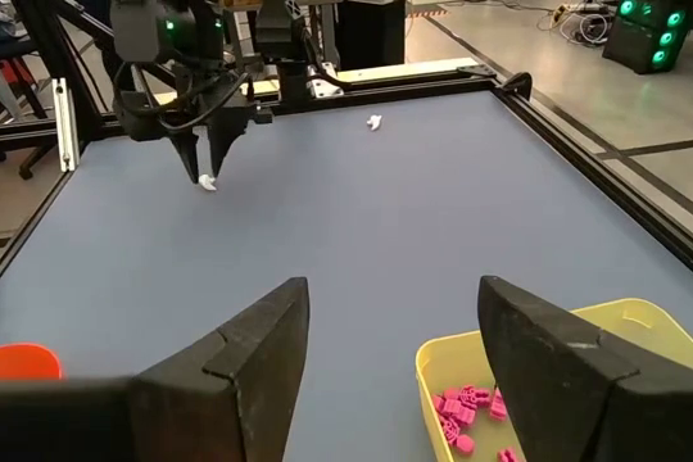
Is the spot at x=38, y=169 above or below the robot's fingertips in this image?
In the image, the spot at x=38, y=169 is above the robot's fingertips.
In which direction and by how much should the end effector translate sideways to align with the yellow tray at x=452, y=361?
Close to 6.0 cm right.
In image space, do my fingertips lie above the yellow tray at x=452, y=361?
Yes.
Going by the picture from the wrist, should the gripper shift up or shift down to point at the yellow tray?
Needs to go down.
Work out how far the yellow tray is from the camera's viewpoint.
That's 30.3 cm.
